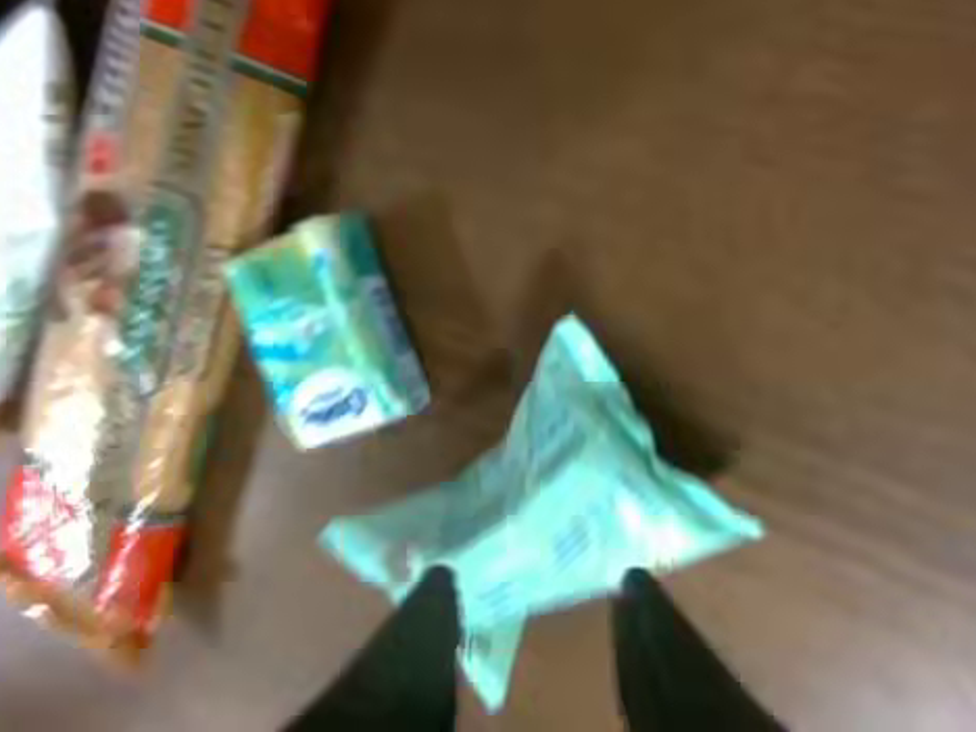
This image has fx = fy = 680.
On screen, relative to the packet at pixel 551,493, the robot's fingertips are lower.
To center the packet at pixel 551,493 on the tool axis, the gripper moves 4 millimetres right and 45 millimetres down.
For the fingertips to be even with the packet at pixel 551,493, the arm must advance 87 millimetres.
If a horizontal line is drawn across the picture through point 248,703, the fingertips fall above it.
